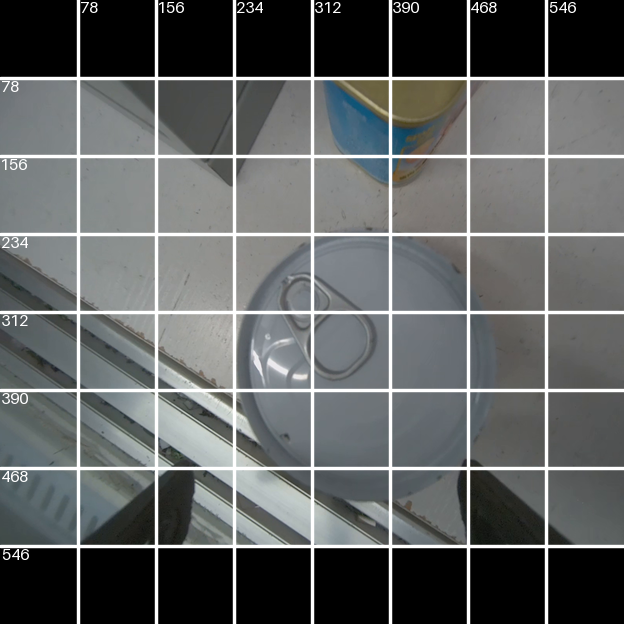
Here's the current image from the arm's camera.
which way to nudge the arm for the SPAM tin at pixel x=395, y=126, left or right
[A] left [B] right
B

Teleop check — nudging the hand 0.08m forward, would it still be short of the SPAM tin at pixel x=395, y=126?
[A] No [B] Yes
A

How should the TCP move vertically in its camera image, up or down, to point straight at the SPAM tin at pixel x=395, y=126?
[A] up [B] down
A

